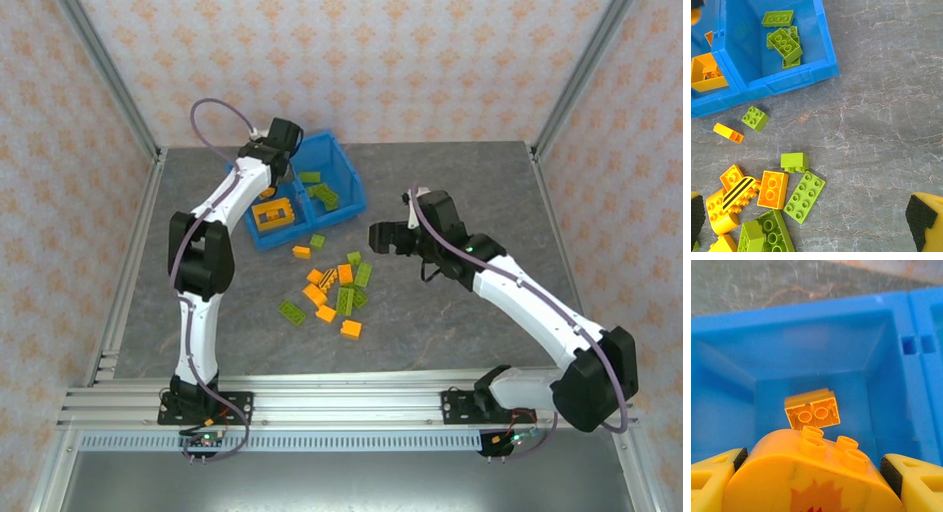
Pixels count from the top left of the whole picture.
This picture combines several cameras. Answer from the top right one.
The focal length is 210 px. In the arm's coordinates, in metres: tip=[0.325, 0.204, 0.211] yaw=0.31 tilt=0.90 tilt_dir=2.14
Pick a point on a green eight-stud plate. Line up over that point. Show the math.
Green eight-stud plate: at (804, 195)
Spot straight below the gripper: (852, 207)
Error right in the picture: about -0.061 m
Error up in the picture: about 0.015 m
Picture right, in the arm's axes = (cos(yaw), sin(yaw)) = (cos(0.31), sin(0.31)) = (0.952, 0.305)
Picture up, in the arm's axes = (-sin(yaw), cos(yaw)) = (-0.305, 0.952)
Move = error right * picture right + error up * picture up = -0.061 * (0.952, 0.305) + 0.015 * (-0.305, 0.952) = (-0.063, -0.004) m
Goal = tip + move = (0.325, 0.204) + (-0.063, -0.004) = (0.262, 0.200) m
Distance to move = sqrt((-0.063)^2 + (-0.004)^2) = 0.063 m
Lined up already (within 0.02 m)? 0.063 >= 0.02, so no
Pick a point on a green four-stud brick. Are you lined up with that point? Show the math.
Green four-stud brick: at (755, 117)
Spot straight below the gripper: (852, 207)
Error right in the picture: about -0.142 m
Error up in the picture: about 0.138 m
Picture right, in the arm's axes = (cos(yaw), sin(yaw)) = (cos(0.31), sin(0.31)) = (0.952, 0.305)
Picture up, in the arm's axes = (-sin(yaw), cos(yaw)) = (-0.305, 0.952)
Move = error right * picture right + error up * picture up = -0.142 * (0.952, 0.305) + 0.138 * (-0.305, 0.952) = (-0.177, 0.088) m
Goal = tip + move = (0.325, 0.204) + (-0.177, 0.088) = (0.148, 0.292) m
Distance to move = sqrt((-0.177)^2 + 0.088^2) = 0.198 m
Lined up (within 0.02 m)? 0.198 >= 0.02, so no
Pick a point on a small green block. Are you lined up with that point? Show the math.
Small green block: at (794, 161)
Spot straight below the gripper: (852, 207)
Error right in the picture: about -0.068 m
Error up in the picture: about 0.057 m
Picture right, in the arm's axes = (cos(yaw), sin(yaw)) = (cos(0.31), sin(0.31)) = (0.952, 0.305)
Picture up, in the arm's axes = (-sin(yaw), cos(yaw)) = (-0.305, 0.952)
Move = error right * picture right + error up * picture up = -0.068 * (0.952, 0.305) + 0.057 * (-0.305, 0.952) = (-0.082, 0.034) m
Goal = tip + move = (0.325, 0.204) + (-0.082, 0.034) = (0.243, 0.238) m
Distance to move = sqrt((-0.082)^2 + 0.034^2) = 0.089 m
Lined up (within 0.02 m)? 0.089 >= 0.02, so no
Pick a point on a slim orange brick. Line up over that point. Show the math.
Slim orange brick: at (728, 132)
Spot straight below the gripper: (852, 207)
Error right in the picture: about -0.179 m
Error up in the picture: about 0.112 m
Picture right, in the arm's axes = (cos(yaw), sin(yaw)) = (cos(0.31), sin(0.31)) = (0.952, 0.305)
Picture up, in the arm's axes = (-sin(yaw), cos(yaw)) = (-0.305, 0.952)
Move = error right * picture right + error up * picture up = -0.179 * (0.952, 0.305) + 0.112 * (-0.305, 0.952) = (-0.205, 0.052) m
Goal = tip + move = (0.325, 0.204) + (-0.205, 0.052) = (0.120, 0.256) m
Distance to move = sqrt((-0.205)^2 + 0.052^2) = 0.211 m
Lined up already (within 0.02 m)? 0.211 >= 0.02, so no
